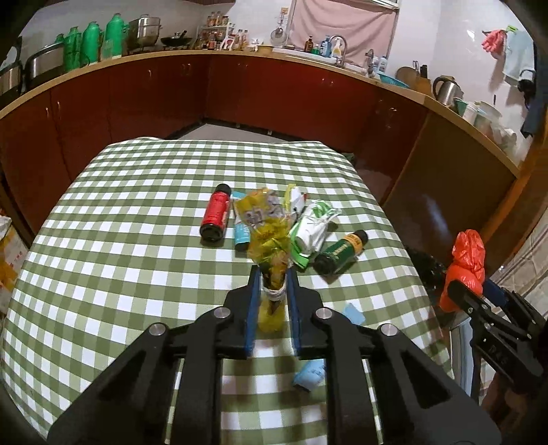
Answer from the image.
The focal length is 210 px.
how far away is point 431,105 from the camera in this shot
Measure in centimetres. Approx. 44.2cm.
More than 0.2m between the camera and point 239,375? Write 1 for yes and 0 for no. 0
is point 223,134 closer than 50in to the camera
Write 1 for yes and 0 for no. 0
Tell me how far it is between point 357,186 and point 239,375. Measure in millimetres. Approx. 307mm.
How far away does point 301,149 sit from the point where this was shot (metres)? Approx. 0.386m.
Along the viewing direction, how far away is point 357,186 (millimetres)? Approx. 323mm.
